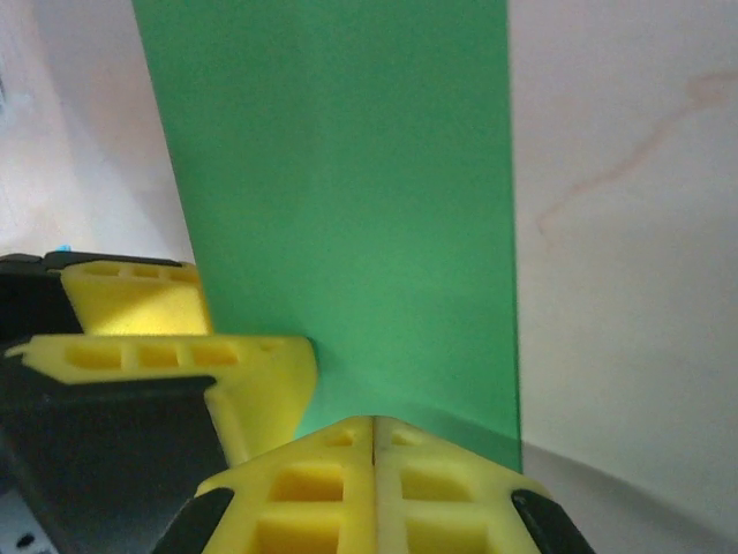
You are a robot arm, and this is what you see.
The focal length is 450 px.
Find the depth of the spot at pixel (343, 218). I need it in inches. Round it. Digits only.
4

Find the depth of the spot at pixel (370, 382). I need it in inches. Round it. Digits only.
5

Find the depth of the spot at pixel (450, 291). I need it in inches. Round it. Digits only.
4

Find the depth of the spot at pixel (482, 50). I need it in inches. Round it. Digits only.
3

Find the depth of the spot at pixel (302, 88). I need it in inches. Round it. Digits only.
4

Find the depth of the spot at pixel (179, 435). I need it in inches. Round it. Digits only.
3

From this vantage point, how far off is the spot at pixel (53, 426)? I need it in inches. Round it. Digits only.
3

